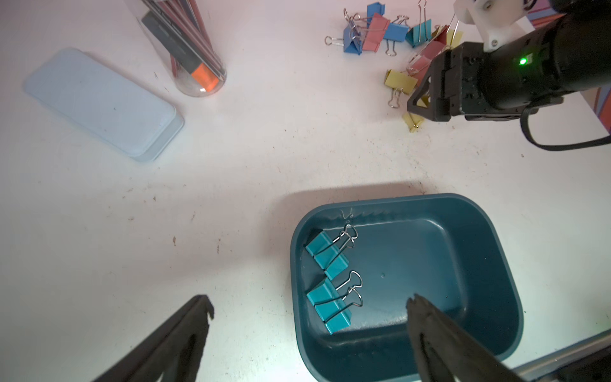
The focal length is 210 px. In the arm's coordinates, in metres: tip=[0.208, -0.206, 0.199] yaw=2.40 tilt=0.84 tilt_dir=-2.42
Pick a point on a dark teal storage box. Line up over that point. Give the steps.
Dark teal storage box: pixel (427, 250)
Spot straight below the gripper: (292, 291)
Error right in the image ≈ 0.192 m
Error up in the image ≈ 0.045 m
Image right, in the arm's axes = (cos(yaw), sin(yaw)) = (cos(2.40), sin(2.40)) = (-0.737, 0.675)
Image up, in the arm's axes = (-sin(yaw), cos(yaw)) = (-0.675, -0.737)
Move = error right * image right + error up * image up = 0.192 * (-0.737, 0.675) + 0.045 * (-0.675, -0.737) = (-0.172, 0.096) m
Goal = tip + move = (0.208, -0.206) + (-0.172, 0.096) = (0.036, -0.110) m
Distance to move = sqrt((-0.172)^2 + 0.096^2) = 0.197 m
Lined up before moving (within 0.02 m)? 0.197 >= 0.02, so no
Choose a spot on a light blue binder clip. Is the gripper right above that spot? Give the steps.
Light blue binder clip: pixel (323, 248)
Spot straight below the gripper: (292, 291)
Error right in the image ≈ 0.041 m
Error up in the image ≈ 0.043 m
Image right, in the arm's axes = (cos(yaw), sin(yaw)) = (cos(2.40), sin(2.40)) = (-0.737, 0.675)
Image up, in the arm's axes = (-sin(yaw), cos(yaw)) = (-0.675, -0.737)
Move = error right * image right + error up * image up = 0.041 * (-0.737, 0.675) + 0.043 * (-0.675, -0.737) = (-0.059, -0.004) m
Goal = tip + move = (0.208, -0.206) + (-0.059, -0.004) = (0.149, -0.210) m
Distance to move = sqrt((-0.059)^2 + (-0.004)^2) = 0.059 m
Lined up (within 0.02 m)? 0.059 >= 0.02, so no
